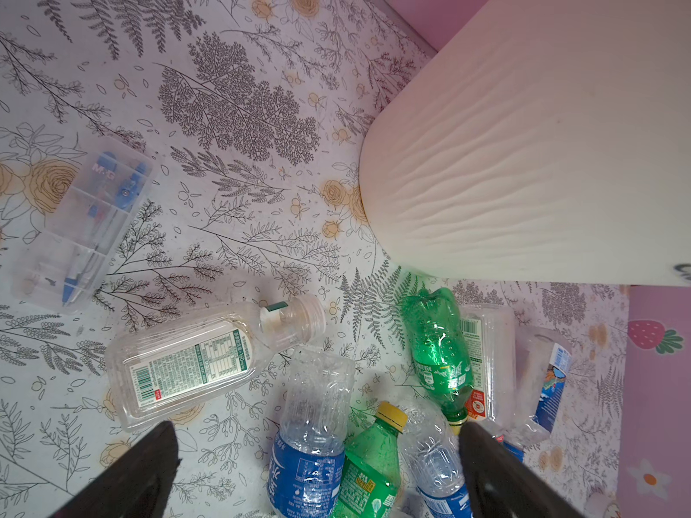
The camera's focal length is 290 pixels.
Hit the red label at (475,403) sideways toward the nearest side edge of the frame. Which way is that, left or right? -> right
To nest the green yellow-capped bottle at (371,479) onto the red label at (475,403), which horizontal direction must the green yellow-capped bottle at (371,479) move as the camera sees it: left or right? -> right
